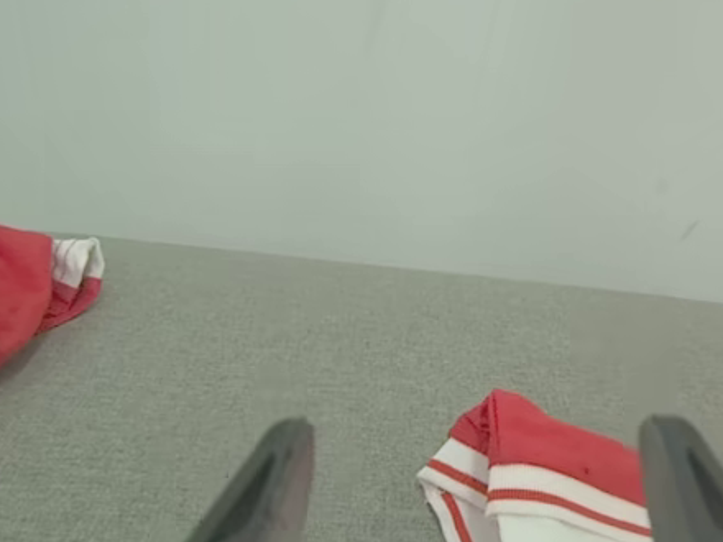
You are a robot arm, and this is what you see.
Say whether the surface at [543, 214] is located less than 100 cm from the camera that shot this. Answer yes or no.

yes

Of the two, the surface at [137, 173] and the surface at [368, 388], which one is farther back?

surface at [137, 173]

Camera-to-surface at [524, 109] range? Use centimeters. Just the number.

62.4

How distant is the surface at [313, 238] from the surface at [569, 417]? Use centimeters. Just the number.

37.4

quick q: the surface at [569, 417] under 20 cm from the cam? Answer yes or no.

no

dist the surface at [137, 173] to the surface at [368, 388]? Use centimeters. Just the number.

38.3

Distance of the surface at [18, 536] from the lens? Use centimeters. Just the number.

25.2

